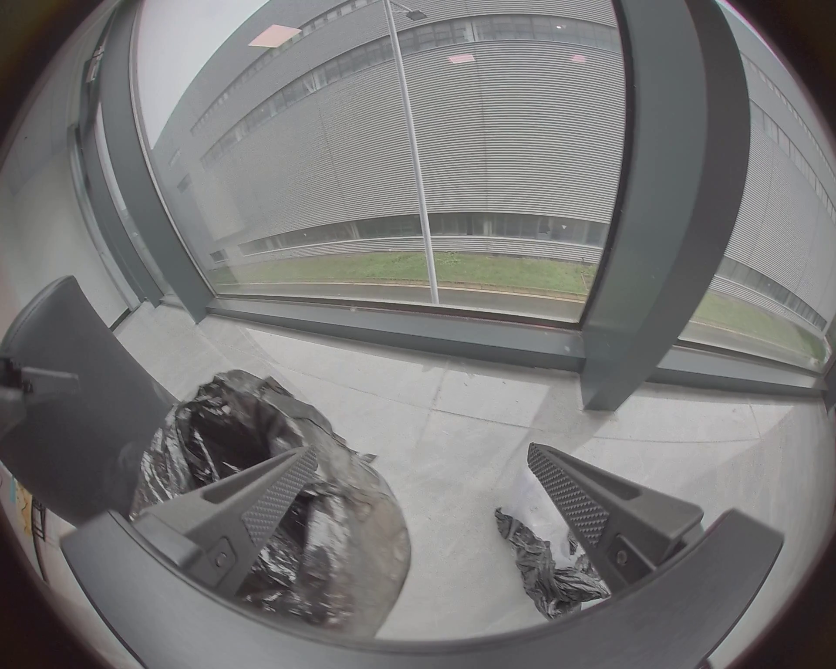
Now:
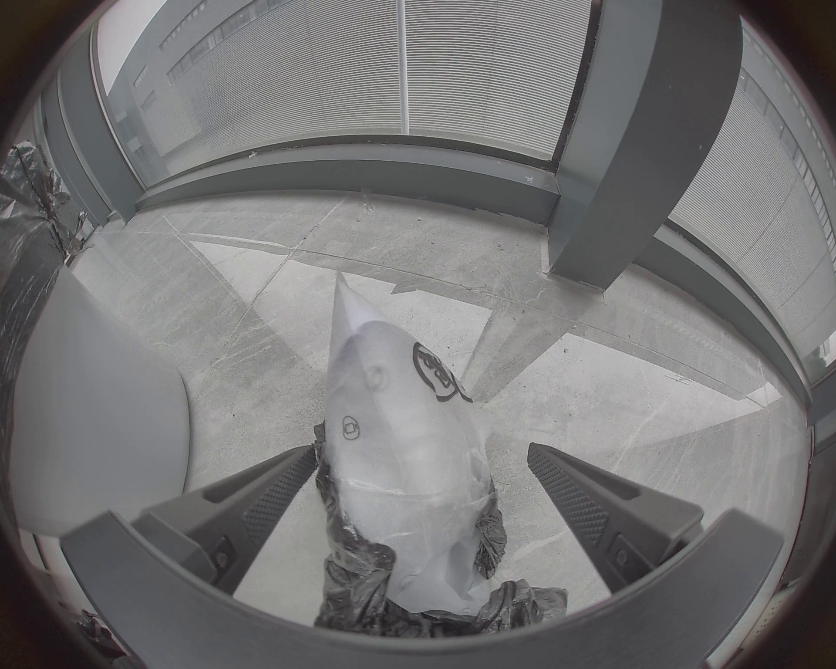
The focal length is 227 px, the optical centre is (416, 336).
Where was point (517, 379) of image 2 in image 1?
hidden
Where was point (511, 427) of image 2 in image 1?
hidden
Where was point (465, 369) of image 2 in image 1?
hidden
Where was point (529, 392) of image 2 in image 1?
hidden
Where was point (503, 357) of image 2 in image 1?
hidden
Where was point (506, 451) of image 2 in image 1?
hidden
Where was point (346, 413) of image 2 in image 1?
[528, 508]
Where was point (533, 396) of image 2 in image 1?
hidden
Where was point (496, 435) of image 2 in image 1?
hidden
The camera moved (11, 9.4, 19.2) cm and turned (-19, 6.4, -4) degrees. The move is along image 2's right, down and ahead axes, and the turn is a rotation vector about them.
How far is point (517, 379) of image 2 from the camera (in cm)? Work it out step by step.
Match in image 1: hidden, so can't triangulate
Depth ≈ 17.4 cm
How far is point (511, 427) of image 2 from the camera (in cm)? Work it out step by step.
Match in image 1: hidden, so can't triangulate
Depth ≈ 15.6 cm
